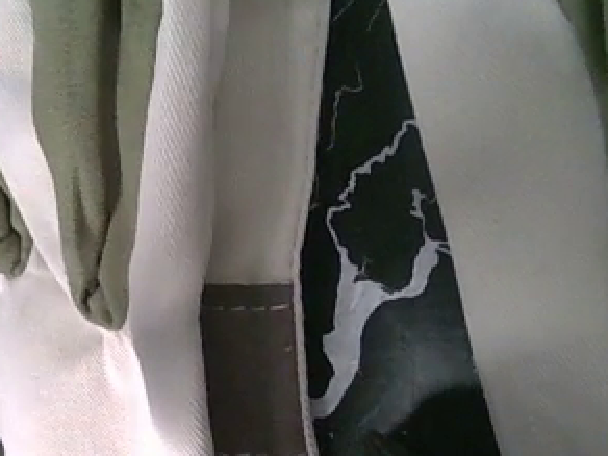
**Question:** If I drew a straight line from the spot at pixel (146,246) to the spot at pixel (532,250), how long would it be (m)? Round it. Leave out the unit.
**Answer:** 0.06

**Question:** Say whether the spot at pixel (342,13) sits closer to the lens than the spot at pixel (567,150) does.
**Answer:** No.

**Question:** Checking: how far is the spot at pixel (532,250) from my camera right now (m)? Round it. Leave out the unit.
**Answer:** 0.13

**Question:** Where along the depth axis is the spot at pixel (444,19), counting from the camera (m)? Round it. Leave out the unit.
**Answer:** 0.13

